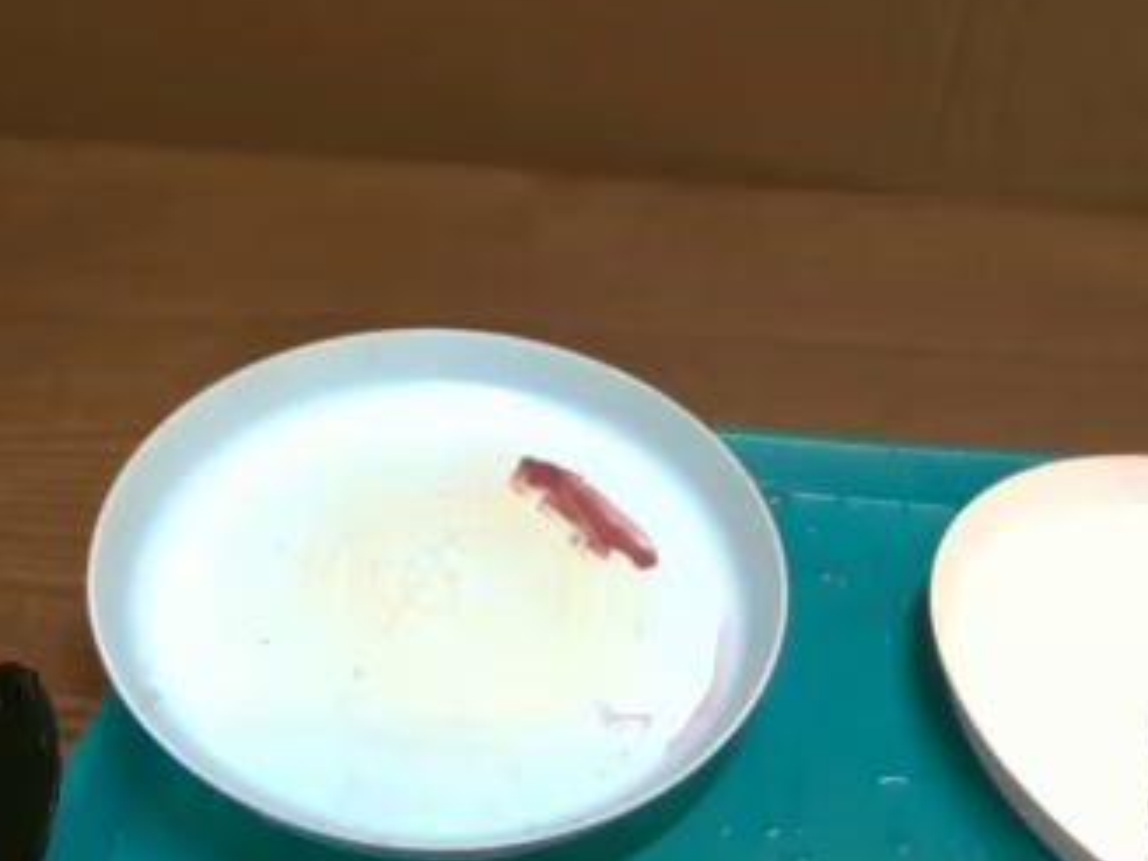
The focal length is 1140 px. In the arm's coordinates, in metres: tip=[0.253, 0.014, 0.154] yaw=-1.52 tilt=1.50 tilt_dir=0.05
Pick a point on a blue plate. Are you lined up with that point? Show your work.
Blue plate: pixel (432, 582)
Going straight down, the gripper lands: below the image
Error right in the image ~ -0.039 m
Error up in the image ~ 0.175 m
Image right, in the arm's axes = (cos(yaw), sin(yaw)) = (cos(-1.52), sin(-1.52)) = (0.051, -0.999)
Image up, in the arm's axes = (-sin(yaw), cos(yaw)) = (0.999, 0.051)
Move = error right * image right + error up * image up = -0.039 * (0.051, -0.999) + 0.175 * (0.999, 0.051) = (0.173, 0.048) m
Target = tip + move = (0.253, 0.014) + (0.173, 0.048) = (0.426, 0.062) m
Length of the move = sqrt(0.173**2 + 0.048**2) = 0.180 m
Lined up (within 0.02 m)? 0.180 >= 0.02, so no
